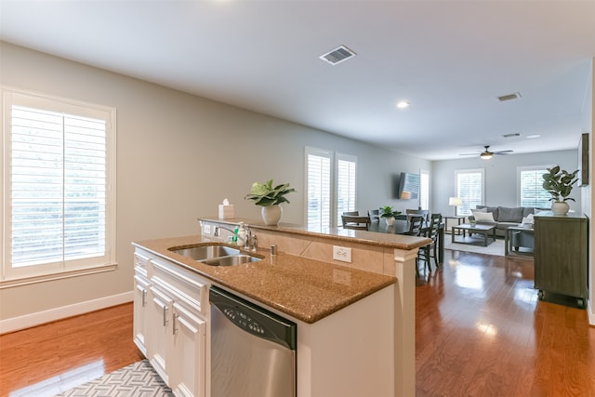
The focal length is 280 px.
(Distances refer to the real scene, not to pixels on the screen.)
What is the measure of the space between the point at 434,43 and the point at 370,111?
1.98 m

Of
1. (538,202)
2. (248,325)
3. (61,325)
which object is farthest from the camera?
(538,202)

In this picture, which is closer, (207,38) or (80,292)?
(207,38)

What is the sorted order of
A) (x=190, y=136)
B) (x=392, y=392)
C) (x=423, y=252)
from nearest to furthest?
(x=392, y=392)
(x=190, y=136)
(x=423, y=252)

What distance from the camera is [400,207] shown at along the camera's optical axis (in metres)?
8.56

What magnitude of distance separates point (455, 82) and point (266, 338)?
3484mm

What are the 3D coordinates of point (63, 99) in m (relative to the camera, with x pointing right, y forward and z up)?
(-2.40, 2.83, 1.01)

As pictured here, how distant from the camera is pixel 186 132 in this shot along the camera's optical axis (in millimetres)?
3748

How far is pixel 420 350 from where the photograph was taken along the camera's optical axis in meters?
2.35

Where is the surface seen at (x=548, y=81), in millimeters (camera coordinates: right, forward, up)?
(2889, 3186, 1351)

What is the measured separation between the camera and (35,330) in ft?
8.75

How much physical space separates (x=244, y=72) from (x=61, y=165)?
2.12m

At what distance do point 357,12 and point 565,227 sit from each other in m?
3.55

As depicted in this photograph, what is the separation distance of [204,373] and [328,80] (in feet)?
9.99

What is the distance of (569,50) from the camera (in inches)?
99.3

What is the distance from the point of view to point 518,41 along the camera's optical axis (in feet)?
7.75

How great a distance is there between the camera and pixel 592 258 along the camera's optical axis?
2.80m

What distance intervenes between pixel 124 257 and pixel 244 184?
1897mm

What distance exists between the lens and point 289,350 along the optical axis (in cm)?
102

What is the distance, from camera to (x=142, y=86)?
3.37 m

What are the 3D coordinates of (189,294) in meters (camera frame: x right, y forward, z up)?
(-0.63, 1.60, -0.55)

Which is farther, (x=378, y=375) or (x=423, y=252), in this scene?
(x=423, y=252)

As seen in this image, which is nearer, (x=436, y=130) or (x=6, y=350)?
(x=6, y=350)
